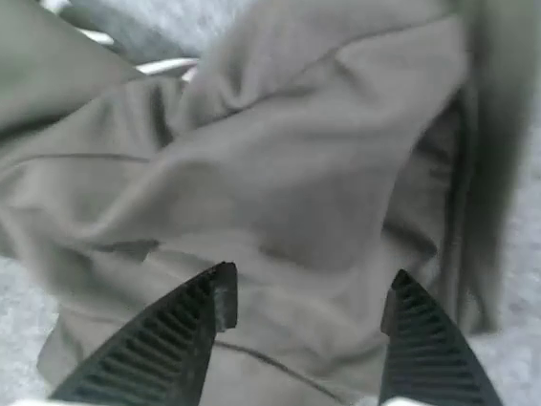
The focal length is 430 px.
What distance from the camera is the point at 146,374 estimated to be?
0.086 m

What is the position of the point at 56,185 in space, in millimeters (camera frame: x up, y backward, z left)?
(6, -147, 73)

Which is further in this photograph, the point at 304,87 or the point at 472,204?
the point at 472,204

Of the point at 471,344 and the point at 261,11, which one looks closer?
the point at 261,11

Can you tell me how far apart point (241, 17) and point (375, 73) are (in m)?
0.044

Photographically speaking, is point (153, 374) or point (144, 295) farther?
point (144, 295)

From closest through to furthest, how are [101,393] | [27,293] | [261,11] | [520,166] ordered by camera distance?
[101,393], [261,11], [520,166], [27,293]

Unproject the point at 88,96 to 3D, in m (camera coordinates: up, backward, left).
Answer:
(0.034, -0.138, 0.058)

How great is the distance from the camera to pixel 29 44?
0.130 metres

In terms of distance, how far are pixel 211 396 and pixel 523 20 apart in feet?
0.611

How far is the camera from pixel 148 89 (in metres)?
0.137

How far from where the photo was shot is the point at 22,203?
5.90 inches

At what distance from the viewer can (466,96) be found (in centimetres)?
14.5

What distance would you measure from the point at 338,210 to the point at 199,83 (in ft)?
0.209

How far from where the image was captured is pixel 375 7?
0.404 feet

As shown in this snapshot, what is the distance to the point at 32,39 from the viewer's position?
0.424 ft

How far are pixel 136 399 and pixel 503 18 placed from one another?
0.146 meters

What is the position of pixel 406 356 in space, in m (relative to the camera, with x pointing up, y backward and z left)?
(-0.033, -0.091, -0.029)

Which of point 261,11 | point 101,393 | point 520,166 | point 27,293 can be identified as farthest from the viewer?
point 27,293

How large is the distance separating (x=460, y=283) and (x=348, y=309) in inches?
1.89

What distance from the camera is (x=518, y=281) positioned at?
174mm

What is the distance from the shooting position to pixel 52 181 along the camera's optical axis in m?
0.146

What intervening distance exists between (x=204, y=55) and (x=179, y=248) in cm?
7.0
